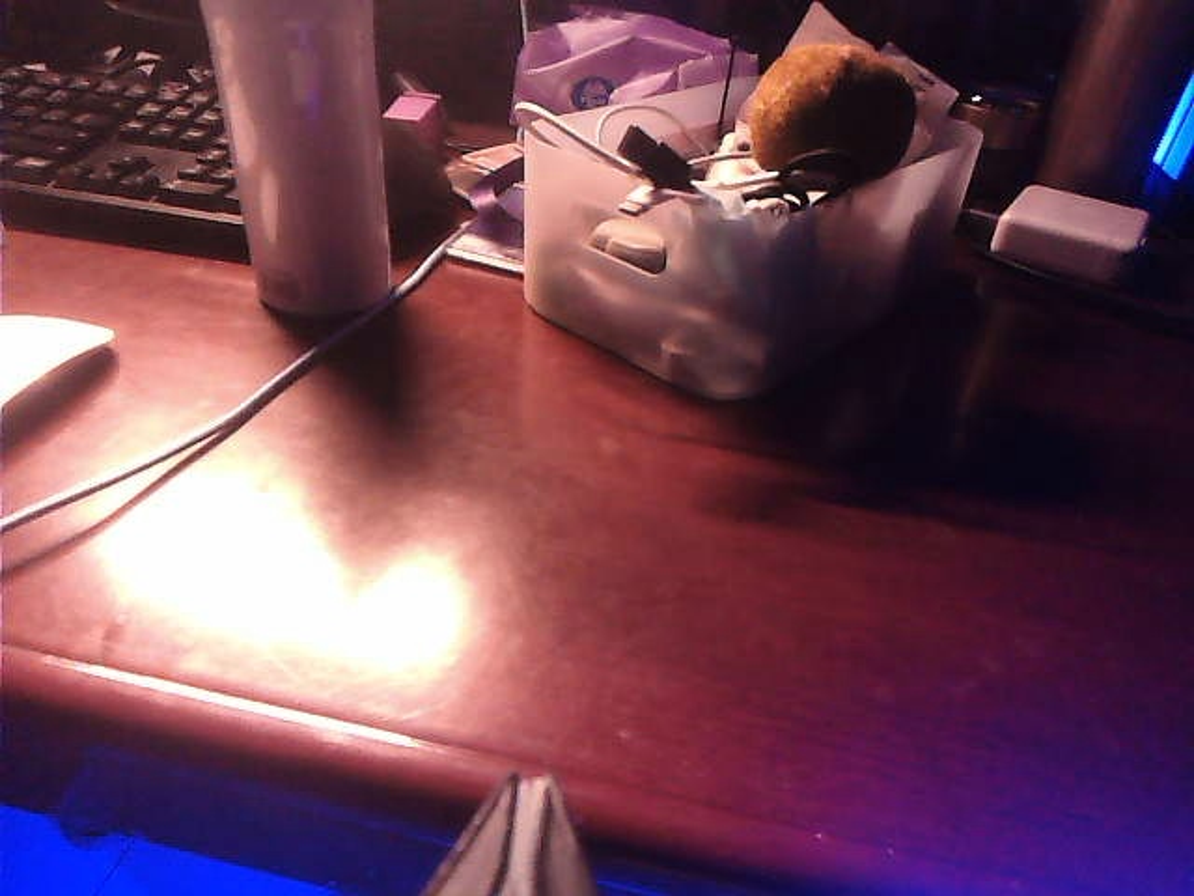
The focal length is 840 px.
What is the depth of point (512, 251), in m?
0.48
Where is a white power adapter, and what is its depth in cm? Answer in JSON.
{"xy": [1068, 228], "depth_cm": 50.6}
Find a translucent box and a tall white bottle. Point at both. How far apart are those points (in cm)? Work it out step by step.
Translucent box: pixel (719, 280), depth ≈ 35.0 cm
Tall white bottle: pixel (301, 152), depth ≈ 36.6 cm
Gap in the image plane ≈ 18.7 cm
Depth gap = 36.6 - 35.0 = 1.6 cm
Total distance = √(gap in the image plane² + depth gap²) = √(18.7² + 1.6²) = 18.8 cm
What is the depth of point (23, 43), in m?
0.60
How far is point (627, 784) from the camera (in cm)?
22.4
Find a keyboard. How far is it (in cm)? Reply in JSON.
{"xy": [112, 131], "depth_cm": 51.5}
